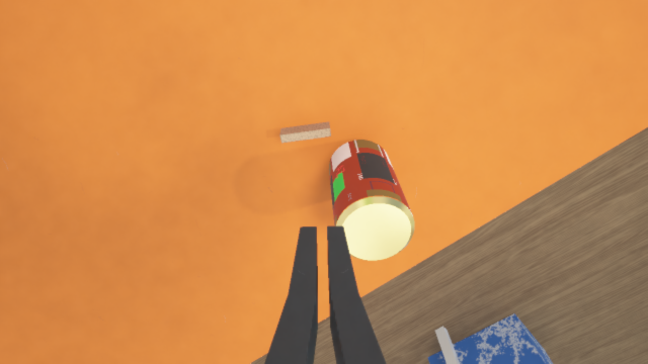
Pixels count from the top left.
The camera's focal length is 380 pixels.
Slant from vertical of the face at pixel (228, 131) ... 90 deg
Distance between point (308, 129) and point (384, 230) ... 13.1 cm
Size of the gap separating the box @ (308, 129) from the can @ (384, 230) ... 2.0 cm
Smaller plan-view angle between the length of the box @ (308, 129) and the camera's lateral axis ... 7 deg
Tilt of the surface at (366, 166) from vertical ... 0 deg
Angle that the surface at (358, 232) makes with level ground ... 0 deg
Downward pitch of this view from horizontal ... 60 deg
